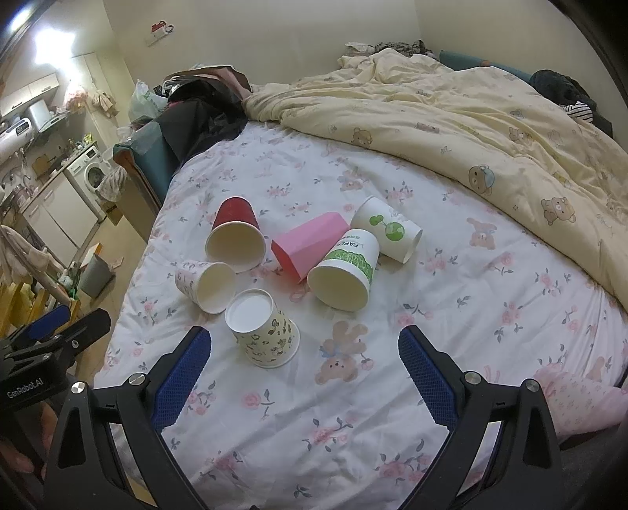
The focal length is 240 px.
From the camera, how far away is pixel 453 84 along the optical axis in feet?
1.829

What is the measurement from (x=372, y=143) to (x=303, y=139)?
23.4 centimetres

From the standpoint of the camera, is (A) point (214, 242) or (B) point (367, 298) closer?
(B) point (367, 298)

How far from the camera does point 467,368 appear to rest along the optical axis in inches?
7.35

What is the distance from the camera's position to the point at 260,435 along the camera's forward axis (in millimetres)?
190

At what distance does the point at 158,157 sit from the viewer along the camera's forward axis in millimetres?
567

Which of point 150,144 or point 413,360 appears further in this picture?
point 150,144

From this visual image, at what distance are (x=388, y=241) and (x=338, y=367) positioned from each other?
6.25 inches

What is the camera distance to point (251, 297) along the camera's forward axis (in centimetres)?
24.7

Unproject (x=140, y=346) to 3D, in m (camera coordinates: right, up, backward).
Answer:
(-0.256, -0.133, -0.297)

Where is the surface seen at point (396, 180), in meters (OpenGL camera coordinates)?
(0.168, 0.147, -0.399)

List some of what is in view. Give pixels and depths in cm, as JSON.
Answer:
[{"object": "pink cup", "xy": [310, 245], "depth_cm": 29.5}, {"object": "globe cup", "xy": [387, 230], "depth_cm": 28.4}, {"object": "cream duvet", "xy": [471, 118], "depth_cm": 42.7}, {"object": "yellow cup", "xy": [264, 334], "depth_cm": 22.1}, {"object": "green cup", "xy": [345, 271], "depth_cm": 23.7}]

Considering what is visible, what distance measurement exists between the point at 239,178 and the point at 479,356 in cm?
58.7

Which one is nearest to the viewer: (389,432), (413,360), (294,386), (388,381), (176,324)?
(413,360)

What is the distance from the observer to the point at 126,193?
29.16 inches

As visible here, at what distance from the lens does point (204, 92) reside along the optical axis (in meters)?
0.900

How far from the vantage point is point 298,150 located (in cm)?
58.7

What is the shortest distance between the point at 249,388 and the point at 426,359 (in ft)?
0.716
